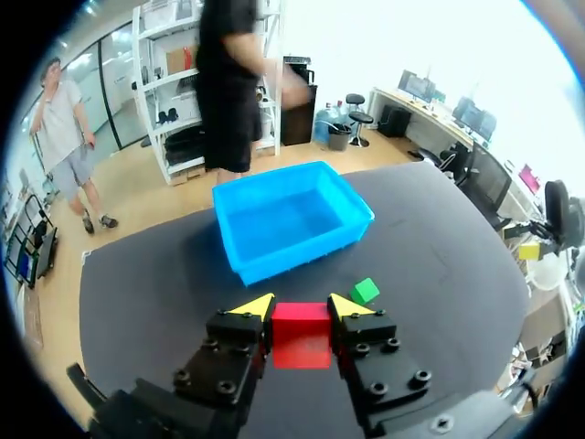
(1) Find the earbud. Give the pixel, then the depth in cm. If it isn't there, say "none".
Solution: none
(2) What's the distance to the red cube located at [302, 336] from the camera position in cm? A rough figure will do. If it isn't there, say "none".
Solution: 9 cm.
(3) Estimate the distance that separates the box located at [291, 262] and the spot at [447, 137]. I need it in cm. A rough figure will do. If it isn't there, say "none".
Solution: 273 cm.
